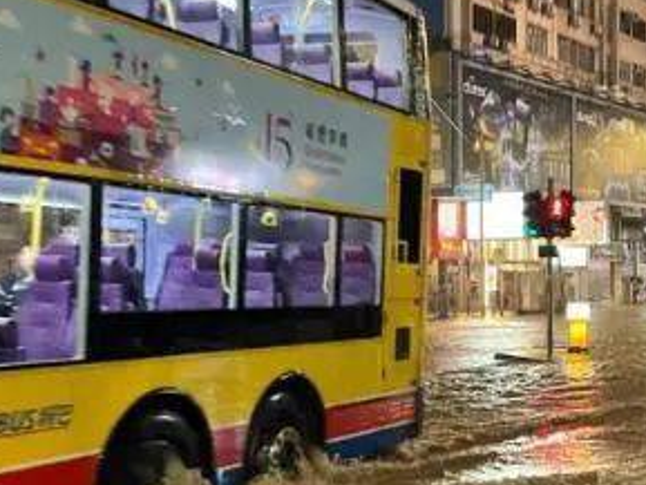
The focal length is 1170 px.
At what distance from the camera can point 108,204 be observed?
7.23m

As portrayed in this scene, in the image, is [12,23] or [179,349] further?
[179,349]

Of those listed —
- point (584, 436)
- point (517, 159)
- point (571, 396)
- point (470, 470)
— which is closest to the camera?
point (470, 470)

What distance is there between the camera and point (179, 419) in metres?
7.85

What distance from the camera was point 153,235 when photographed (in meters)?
7.58

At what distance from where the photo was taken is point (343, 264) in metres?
9.77

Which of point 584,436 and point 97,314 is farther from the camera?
point 584,436

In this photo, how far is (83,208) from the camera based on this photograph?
7044 millimetres

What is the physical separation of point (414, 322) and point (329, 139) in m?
2.37

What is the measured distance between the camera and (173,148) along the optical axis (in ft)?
25.3

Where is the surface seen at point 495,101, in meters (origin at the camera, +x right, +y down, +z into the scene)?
(7.96, -6.52, 53.75)

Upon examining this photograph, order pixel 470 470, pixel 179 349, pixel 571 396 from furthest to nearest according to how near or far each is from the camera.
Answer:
pixel 571 396 → pixel 470 470 → pixel 179 349

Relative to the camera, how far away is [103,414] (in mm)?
7168

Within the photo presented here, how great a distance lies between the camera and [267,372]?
8749 millimetres

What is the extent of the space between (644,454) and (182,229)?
20.3 feet

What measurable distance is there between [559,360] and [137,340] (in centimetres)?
1837

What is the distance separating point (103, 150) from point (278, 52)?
2067 millimetres

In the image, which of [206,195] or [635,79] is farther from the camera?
[635,79]

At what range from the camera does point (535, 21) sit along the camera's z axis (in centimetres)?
5703

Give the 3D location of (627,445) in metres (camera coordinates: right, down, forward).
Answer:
(3.32, 2.22, 12.43)

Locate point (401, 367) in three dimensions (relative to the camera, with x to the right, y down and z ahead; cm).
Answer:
(73, 116, 1081)

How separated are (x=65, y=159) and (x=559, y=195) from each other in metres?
19.1

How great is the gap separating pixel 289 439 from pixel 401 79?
349 cm
